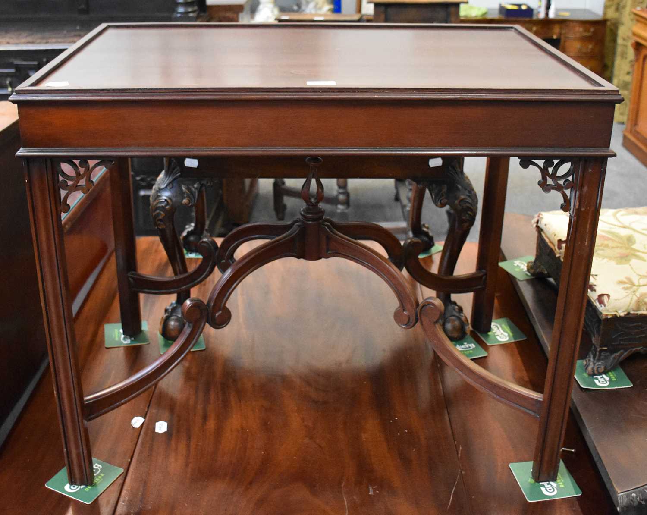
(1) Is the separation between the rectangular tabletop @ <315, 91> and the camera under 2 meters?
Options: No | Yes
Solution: Yes
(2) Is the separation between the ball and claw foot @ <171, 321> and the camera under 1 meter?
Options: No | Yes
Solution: No
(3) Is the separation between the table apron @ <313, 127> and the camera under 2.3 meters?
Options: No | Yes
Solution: Yes
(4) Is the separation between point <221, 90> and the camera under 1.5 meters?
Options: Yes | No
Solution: Yes
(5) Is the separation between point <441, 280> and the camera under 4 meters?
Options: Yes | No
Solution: Yes
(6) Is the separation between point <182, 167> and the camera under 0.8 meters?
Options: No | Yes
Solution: No
